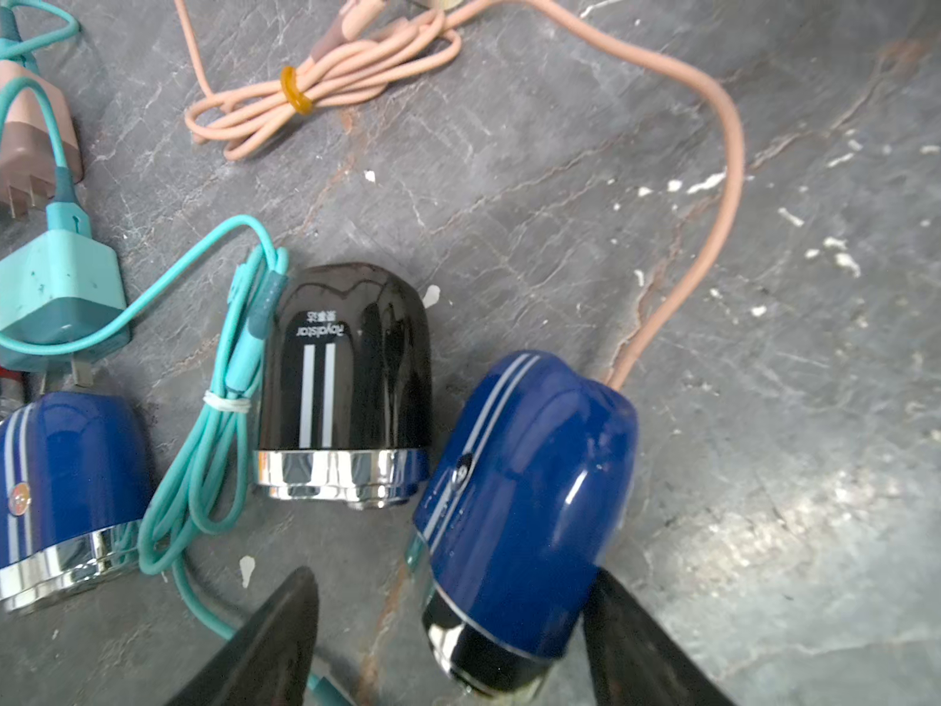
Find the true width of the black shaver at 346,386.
Approx. 0.052 metres.
